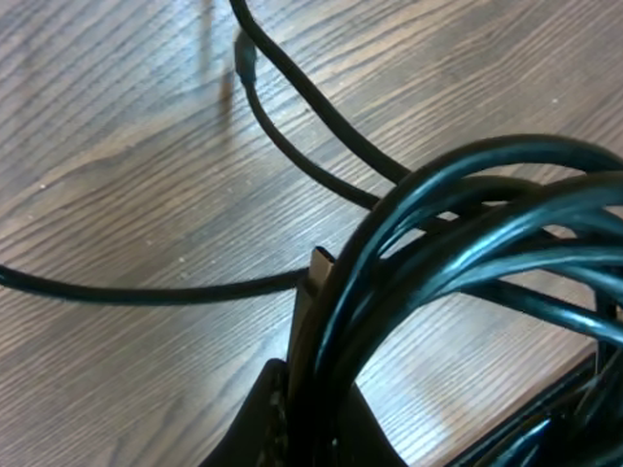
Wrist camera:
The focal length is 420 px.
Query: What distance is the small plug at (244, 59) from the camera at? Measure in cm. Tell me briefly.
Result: Around 25.0 centimeters.
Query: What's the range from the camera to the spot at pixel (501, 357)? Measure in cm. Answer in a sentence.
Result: I'd say 35.4 centimeters.
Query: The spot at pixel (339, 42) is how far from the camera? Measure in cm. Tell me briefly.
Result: Roughly 26.0 centimeters.
